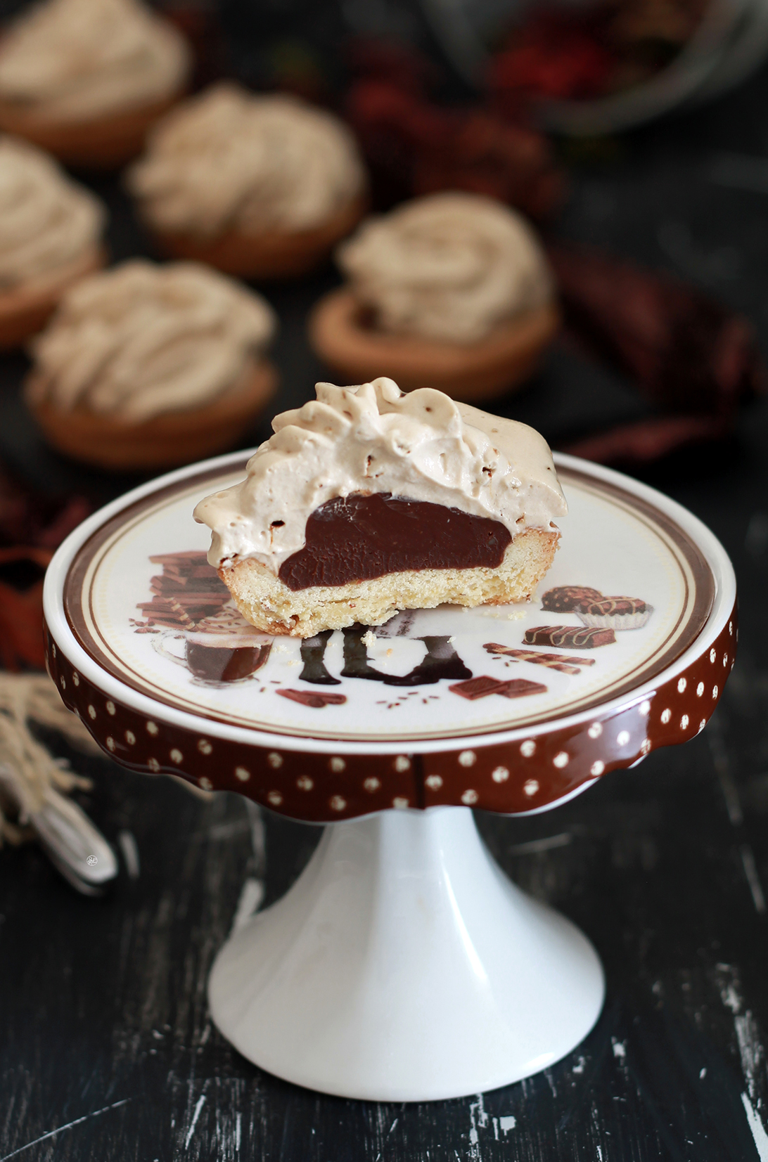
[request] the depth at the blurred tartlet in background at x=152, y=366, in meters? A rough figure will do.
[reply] 0.69 meters
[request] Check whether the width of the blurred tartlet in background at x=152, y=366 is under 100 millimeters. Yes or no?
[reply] Yes
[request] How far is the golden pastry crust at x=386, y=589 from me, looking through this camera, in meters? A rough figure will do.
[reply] 0.41 meters
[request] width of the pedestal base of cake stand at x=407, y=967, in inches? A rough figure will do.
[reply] 4 inches
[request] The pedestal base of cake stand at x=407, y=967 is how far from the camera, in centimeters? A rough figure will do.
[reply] 45 centimeters
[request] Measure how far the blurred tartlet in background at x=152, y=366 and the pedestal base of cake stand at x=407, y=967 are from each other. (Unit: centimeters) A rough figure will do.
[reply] 30 centimeters
